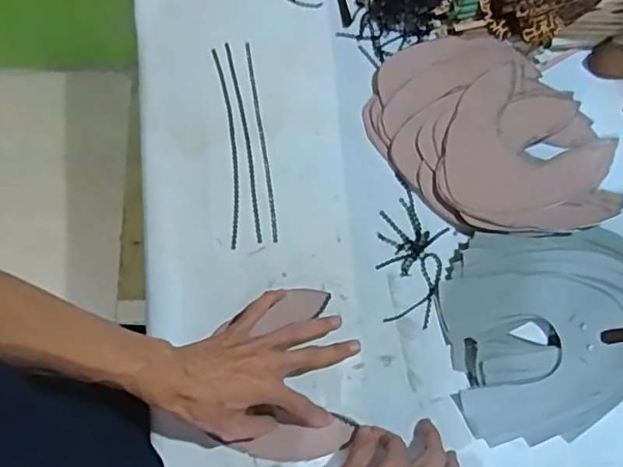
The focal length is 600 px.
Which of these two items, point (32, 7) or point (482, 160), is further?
point (32, 7)

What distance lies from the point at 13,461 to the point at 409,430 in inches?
15.08

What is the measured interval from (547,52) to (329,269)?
14.24 inches

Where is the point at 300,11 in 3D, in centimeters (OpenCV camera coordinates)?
(-1.3, -26.5, 71.5)

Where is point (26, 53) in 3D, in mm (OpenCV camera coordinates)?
(-790, -499, 1658)

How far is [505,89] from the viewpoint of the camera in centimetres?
67.2

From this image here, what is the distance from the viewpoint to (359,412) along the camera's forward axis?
599 millimetres

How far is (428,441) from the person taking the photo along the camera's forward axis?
0.555 m

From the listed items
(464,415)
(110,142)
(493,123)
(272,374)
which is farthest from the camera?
(110,142)

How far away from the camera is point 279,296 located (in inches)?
23.59

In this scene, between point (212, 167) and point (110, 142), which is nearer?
point (212, 167)

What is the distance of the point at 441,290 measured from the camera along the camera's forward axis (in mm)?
622

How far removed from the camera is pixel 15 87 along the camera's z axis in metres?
1.577

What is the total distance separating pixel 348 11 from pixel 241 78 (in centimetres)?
15.3

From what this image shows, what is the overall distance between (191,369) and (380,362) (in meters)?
0.206

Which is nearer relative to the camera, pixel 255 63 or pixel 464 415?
pixel 464 415

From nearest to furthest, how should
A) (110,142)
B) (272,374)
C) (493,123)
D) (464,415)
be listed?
(272,374) → (464,415) → (493,123) → (110,142)

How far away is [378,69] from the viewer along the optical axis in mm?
685

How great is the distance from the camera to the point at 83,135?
1550 mm

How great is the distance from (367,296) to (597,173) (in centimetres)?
28.9

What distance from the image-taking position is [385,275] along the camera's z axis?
0.634 m

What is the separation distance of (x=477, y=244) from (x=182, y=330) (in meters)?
0.315

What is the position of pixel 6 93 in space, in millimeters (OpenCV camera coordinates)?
(-802, -368, 1575)
